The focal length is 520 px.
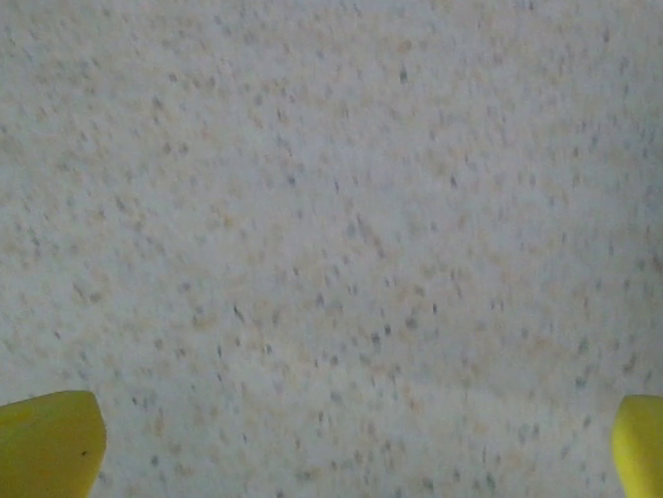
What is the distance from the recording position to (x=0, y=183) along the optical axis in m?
0.201

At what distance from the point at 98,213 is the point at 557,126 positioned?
179 mm

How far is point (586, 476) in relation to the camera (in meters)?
0.141

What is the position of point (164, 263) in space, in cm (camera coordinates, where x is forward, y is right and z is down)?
(18.0, -5.8, 0.5)

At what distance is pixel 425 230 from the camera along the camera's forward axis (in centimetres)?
18.1

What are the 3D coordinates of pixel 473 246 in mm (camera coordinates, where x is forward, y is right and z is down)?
(177, 49, -1)

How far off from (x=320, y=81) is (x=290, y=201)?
0.202 feet

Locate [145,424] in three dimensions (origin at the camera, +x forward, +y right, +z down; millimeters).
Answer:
(155, -55, 52)

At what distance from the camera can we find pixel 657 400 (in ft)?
0.271

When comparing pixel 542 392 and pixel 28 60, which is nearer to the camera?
pixel 542 392

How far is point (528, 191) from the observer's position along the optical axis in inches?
7.33

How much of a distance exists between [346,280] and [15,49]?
194 mm

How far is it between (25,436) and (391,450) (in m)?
0.098

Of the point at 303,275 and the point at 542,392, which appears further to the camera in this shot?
the point at 303,275

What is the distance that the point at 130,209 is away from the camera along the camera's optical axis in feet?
0.629

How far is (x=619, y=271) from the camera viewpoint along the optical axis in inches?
6.67

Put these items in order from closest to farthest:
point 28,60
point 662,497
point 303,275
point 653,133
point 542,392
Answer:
point 662,497, point 542,392, point 303,275, point 653,133, point 28,60

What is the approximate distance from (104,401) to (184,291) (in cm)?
4.1

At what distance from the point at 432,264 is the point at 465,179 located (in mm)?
38

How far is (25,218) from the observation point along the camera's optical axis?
0.192 meters

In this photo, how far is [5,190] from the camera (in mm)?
199

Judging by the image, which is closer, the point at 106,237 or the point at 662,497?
the point at 662,497

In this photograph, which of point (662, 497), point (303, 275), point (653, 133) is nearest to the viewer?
point (662, 497)
